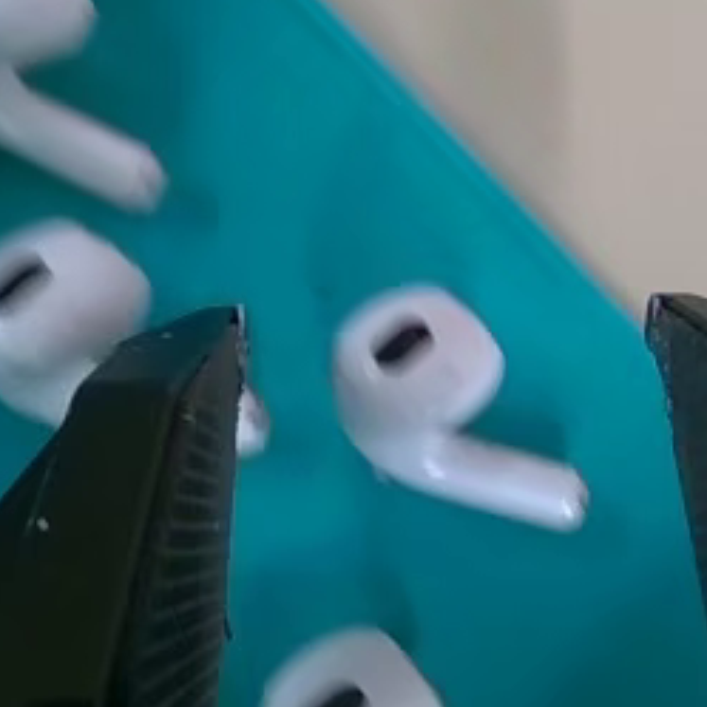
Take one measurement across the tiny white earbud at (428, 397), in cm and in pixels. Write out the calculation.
Actual span ≈ 3.4 cm
Endpoints: (368, 301), (500, 513)
Span in pixels = sqrt((500 - 368)^2 + (513 - 301)^2) = 250 px
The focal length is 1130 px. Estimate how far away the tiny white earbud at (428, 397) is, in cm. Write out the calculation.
Distance from the camera = focal length * actual span / span in pixels = 1130 * 3.4 / 250 = 15.4 cm
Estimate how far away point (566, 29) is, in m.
0.178
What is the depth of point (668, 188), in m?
0.178
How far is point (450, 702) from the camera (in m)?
0.154
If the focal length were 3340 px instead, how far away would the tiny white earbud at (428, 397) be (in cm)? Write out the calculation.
Distance from the camera = focal length * actual span / span in pixels = 3340 * 3.4 / 250 = 45.4 cm
